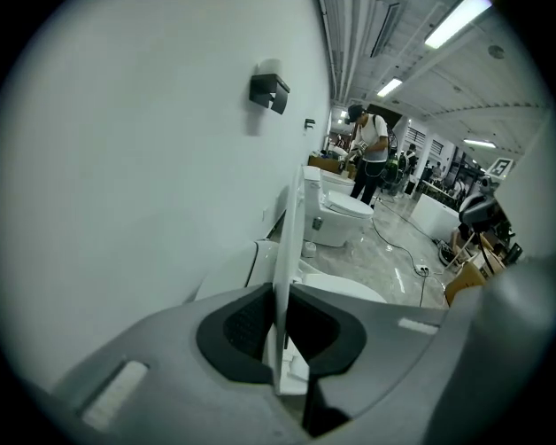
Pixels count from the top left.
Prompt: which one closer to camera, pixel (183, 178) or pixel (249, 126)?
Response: Pixel (183, 178).

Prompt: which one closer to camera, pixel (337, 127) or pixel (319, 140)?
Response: Pixel (319, 140).

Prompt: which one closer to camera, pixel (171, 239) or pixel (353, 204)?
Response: Pixel (171, 239).

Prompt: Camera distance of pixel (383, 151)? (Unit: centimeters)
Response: Roughly 133.6 centimeters.

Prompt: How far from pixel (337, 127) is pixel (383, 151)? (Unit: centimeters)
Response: Roughly 386.7 centimeters.

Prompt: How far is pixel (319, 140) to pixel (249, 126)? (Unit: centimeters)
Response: Roughly 282.0 centimeters.

